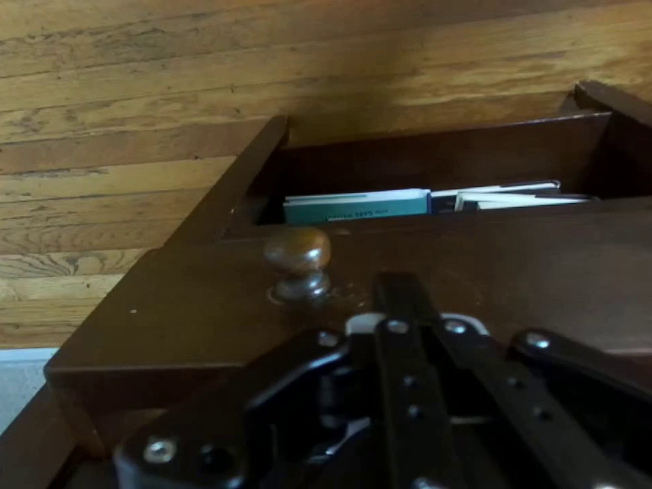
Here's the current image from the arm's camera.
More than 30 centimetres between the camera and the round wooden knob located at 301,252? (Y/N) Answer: N
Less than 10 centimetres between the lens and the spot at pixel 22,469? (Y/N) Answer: N
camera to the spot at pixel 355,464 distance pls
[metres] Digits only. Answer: 0.085
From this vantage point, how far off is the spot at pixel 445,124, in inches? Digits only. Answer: 28.6
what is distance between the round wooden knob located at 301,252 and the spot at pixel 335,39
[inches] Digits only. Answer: 22.9
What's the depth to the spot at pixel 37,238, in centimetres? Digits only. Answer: 90.5
